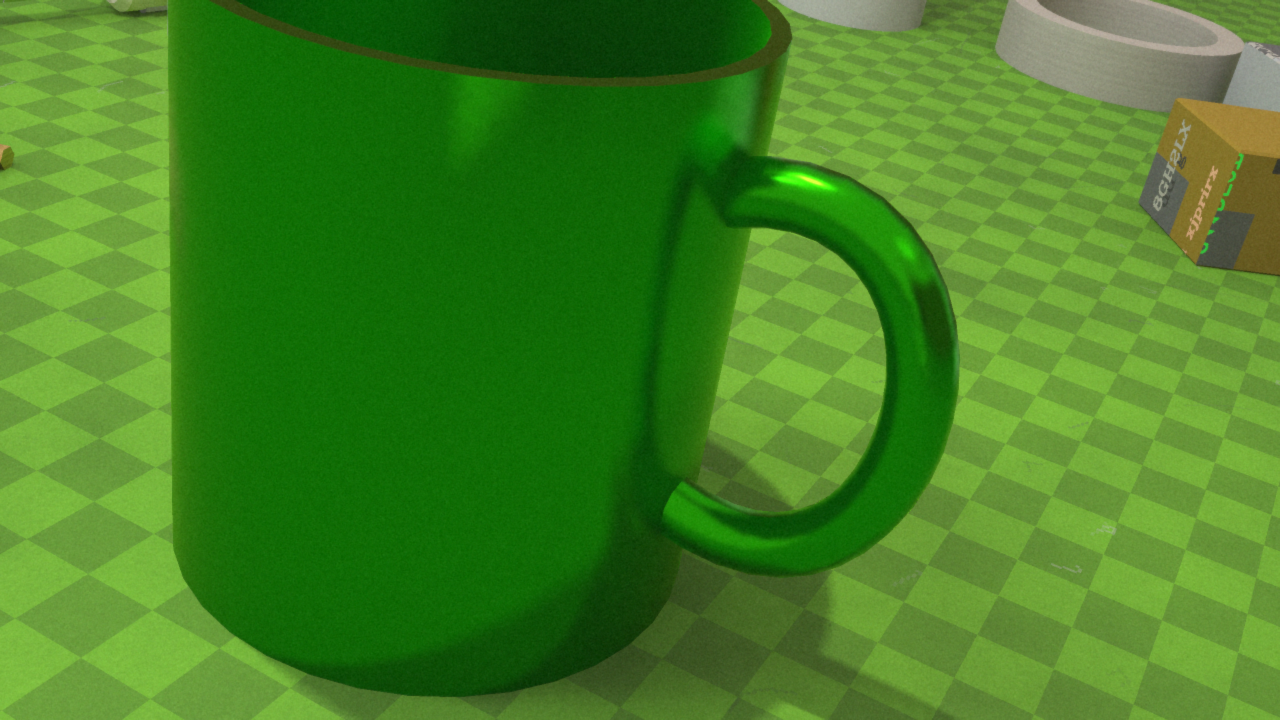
1. How far off is the mug at (494,326) from whoever took this picture (centimeters)? Roughly is fine. Tell me briefly.
Its depth is about 17 centimetres.
2. distance camera the point at (334,523)
Use centimeters. Roughly is fine. Tell me briefly.
The camera is 19 centimetres from the point at (334,523).
3. Along the viewing direction, how far away is the point at (756,142) (centimeters)? Roughly is fine. Tell me briefly.
Somewhere near 19 centimetres.
4. How far does the point at (157,271) lie from the point of view of this shot (centimeters)? Roughly is fine. Tell me briefly.
Roughly 31 centimetres.
5. Find the depth of the point at (575,646). Use centimeters. Roughly is fine. Tell me briefly.
That's 21 centimetres.
6. Is the point at (251,2) nearer the camera than the point at (339,457) is?
no
7. The mug at (494,326) and the point at (756,142): distance (centimeters)? Roughly is fine. Tell me briefly.
The distance is about 5 centimetres.
8. Can you tell how far the point at (173,261) is from the camera (centimeters)? Roughly is fine. Tell me briefly.
It's 20 centimetres away.
